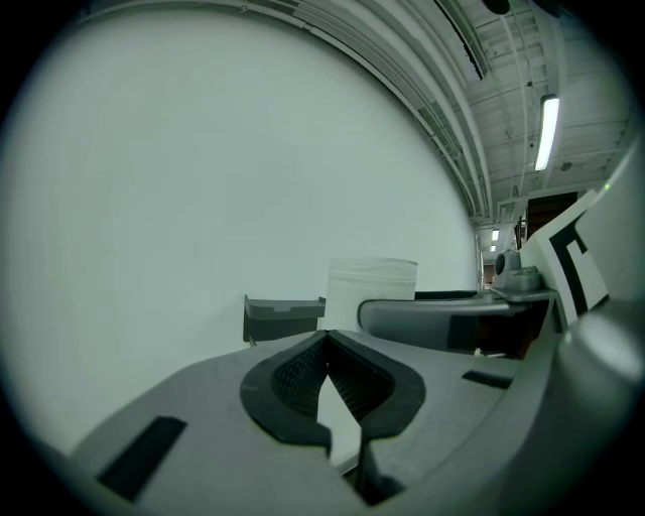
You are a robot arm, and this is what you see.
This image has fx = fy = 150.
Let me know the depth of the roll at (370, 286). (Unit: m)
0.109 meters

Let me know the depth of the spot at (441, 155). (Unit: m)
1.337 meters

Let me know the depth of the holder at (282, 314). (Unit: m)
0.214 meters

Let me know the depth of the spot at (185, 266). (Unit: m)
0.213 meters

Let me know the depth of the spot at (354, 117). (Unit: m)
0.494 meters

